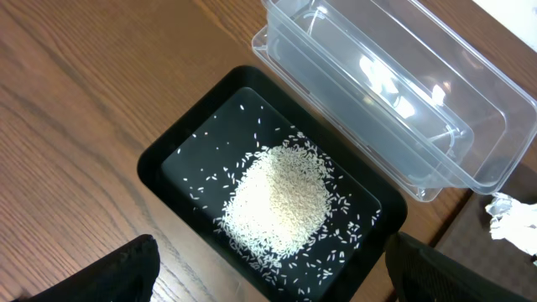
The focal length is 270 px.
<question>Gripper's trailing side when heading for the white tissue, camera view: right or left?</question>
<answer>left</answer>
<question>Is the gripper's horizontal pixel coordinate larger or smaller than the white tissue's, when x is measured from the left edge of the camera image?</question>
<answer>smaller</answer>
